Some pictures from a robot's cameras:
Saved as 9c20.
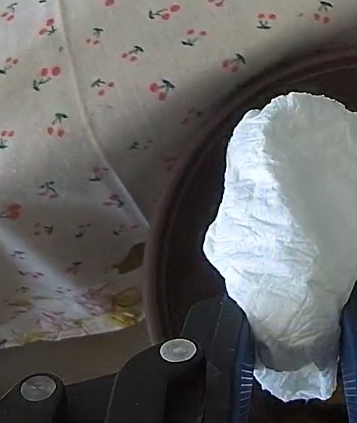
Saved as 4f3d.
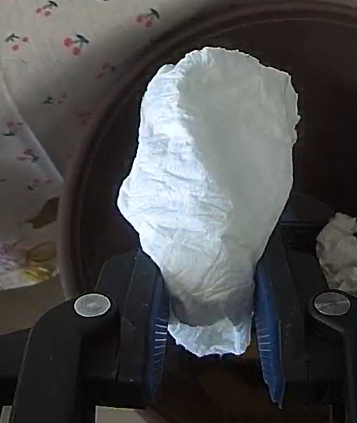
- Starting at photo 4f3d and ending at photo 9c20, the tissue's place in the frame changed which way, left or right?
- Right.
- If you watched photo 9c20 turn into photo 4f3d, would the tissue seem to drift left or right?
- Left.
